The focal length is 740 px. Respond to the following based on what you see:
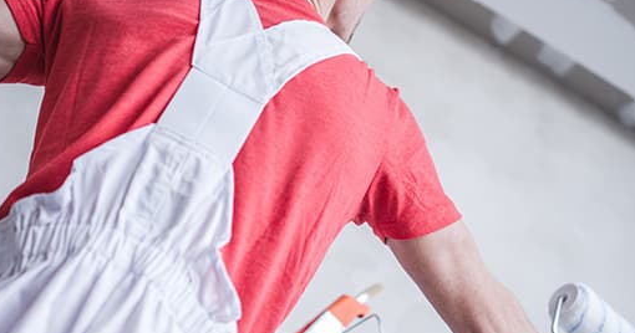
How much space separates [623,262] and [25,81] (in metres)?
1.77

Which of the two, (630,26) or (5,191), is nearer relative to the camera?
(5,191)

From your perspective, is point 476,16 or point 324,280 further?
point 476,16

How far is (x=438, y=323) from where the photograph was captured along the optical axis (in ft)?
6.04

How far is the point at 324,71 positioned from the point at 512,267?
1304 millimetres

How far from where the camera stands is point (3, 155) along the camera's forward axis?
164 cm

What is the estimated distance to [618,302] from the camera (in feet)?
6.84

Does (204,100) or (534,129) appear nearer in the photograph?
(204,100)

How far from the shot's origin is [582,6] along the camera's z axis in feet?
7.27

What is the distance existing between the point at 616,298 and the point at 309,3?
147 cm

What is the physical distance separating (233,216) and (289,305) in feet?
0.44

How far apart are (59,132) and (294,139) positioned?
259 millimetres

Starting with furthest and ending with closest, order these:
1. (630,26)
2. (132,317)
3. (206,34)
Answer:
(630,26)
(206,34)
(132,317)

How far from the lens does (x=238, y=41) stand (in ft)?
2.81

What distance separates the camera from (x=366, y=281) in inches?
71.9

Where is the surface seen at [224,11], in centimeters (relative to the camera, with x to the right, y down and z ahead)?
(-11, -19, 88)

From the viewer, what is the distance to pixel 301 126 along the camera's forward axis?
2.69 ft

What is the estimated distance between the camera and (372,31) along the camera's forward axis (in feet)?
7.22

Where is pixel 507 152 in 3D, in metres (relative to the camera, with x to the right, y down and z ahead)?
(0.55, -0.04, 2.20)

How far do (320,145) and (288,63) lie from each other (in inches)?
4.2

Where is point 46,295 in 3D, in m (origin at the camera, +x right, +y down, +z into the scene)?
(-0.25, 0.12, 0.66)

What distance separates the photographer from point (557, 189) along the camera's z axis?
2206mm

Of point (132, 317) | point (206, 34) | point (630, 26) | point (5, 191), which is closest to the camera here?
point (132, 317)
